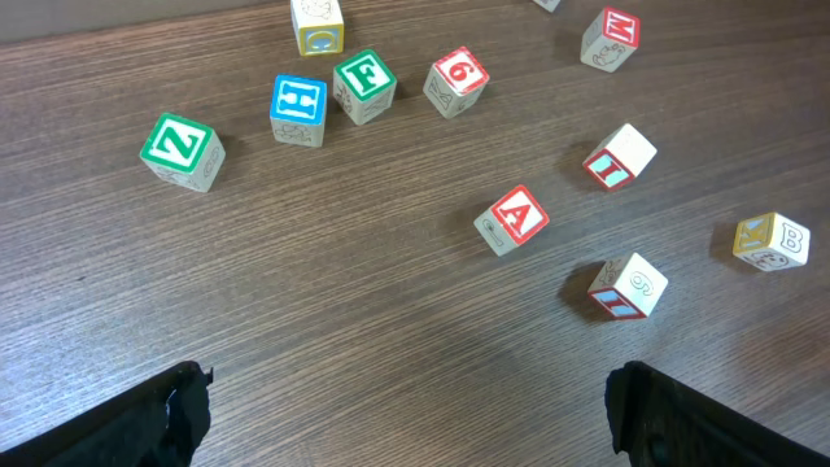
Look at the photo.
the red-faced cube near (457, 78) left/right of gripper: Right
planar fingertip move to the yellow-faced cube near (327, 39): Left by 5.9 cm, up by 6.6 cm
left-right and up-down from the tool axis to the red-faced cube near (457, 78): Right by 2.6 cm, up by 4.3 cm
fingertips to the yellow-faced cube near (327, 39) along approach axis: 23.5 cm
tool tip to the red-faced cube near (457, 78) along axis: 21.8 cm
